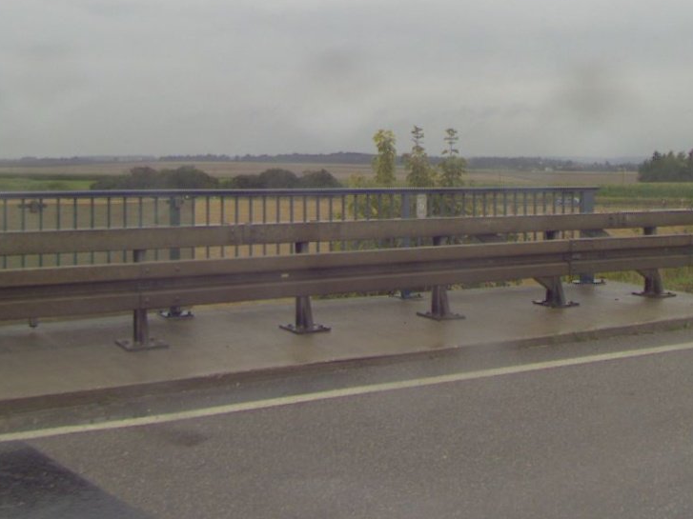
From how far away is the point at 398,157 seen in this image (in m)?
14.2

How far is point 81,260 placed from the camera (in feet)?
23.3

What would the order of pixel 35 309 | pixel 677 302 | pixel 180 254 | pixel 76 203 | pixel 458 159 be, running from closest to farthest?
pixel 35 309 → pixel 76 203 → pixel 180 254 → pixel 677 302 → pixel 458 159

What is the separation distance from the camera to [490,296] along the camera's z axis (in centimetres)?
882

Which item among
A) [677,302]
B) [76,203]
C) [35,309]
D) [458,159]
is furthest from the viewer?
[458,159]

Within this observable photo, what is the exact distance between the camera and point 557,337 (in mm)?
7644

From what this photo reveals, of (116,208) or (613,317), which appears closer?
(116,208)

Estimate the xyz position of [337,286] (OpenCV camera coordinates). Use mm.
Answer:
(-77, 191, 7250)

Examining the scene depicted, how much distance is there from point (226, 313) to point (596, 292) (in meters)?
3.85

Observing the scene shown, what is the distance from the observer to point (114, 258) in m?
7.30

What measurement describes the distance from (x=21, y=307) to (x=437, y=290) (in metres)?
3.55

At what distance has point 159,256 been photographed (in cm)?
743

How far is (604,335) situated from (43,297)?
440cm

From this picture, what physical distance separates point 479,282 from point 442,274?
6.85ft

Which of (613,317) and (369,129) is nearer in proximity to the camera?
(613,317)

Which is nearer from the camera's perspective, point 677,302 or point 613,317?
point 613,317

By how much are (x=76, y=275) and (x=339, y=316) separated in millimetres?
2387

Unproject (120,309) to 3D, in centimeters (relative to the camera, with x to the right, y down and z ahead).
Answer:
(-161, 34, 664)

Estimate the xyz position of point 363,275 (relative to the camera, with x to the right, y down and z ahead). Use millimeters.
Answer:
(122, 113, 7344)

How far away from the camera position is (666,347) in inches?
291

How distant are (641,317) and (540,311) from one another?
0.87m

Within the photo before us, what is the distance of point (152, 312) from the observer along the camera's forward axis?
7480 millimetres

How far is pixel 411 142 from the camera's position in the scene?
14409 mm
